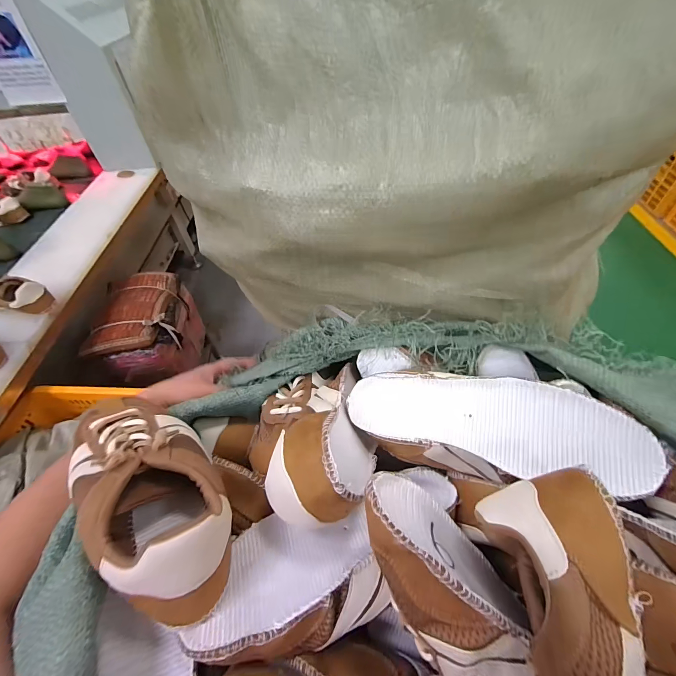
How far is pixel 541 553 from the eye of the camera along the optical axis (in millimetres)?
178

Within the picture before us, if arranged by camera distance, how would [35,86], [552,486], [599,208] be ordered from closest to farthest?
1. [552,486]
2. [599,208]
3. [35,86]

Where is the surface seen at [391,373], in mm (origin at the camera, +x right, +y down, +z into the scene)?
(50, 34, 315)

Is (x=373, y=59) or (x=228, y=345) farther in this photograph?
(x=228, y=345)

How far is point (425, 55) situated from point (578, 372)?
11.29 inches

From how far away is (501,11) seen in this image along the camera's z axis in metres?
0.22

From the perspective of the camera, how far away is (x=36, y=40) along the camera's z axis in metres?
1.15

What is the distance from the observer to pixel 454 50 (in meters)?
0.24

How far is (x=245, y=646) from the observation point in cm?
20.6

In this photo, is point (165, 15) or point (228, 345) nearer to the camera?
point (165, 15)

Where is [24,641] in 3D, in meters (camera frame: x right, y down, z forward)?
(-0.189, 0.183, 0.200)

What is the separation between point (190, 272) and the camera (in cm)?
223.1

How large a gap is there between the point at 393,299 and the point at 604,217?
8.95 inches

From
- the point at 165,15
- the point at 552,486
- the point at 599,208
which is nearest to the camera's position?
the point at 552,486

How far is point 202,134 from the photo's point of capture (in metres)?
0.32

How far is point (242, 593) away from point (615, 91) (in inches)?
17.15

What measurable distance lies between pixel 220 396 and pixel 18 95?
1.70m

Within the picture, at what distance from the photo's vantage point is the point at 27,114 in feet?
4.37

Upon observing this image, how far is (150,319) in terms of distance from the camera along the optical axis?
1.06m

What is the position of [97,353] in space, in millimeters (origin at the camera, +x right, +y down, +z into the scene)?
(-727, 48, 1005)

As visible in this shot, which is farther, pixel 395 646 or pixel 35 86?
pixel 35 86

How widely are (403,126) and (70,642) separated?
41.0cm

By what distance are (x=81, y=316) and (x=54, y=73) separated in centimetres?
90.6
